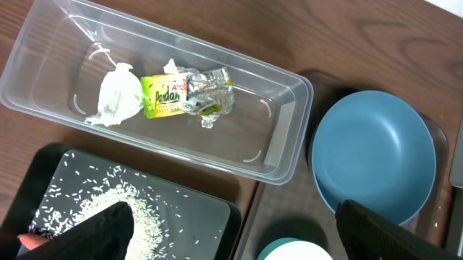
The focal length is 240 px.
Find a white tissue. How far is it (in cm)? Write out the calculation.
Pixel: (121, 94)
Edges: (100, 90), (141, 108)
Span in the image = √((141 - 100)² + (108 - 90)²) = 45 px
Actual span ≈ 5.7 cm
Distance from the camera = focal length · actual span / span in the image = 240 · 5.7 / 45 = 30.4 cm
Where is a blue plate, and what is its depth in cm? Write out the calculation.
Pixel: (373, 152)
Edges: (313, 142), (435, 167)
Span in the image = √((435 - 313)² + (167 - 142)²) = 125 px
Actual span ≈ 18.9 cm
Distance from the camera = focal length · actual span / span in the image = 240 · 18.9 / 125 = 36.3 cm
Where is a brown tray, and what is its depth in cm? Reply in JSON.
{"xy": [290, 212], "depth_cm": 36.4}
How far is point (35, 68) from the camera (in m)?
0.258
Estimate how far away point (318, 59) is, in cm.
39.6
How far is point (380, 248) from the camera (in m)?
0.069
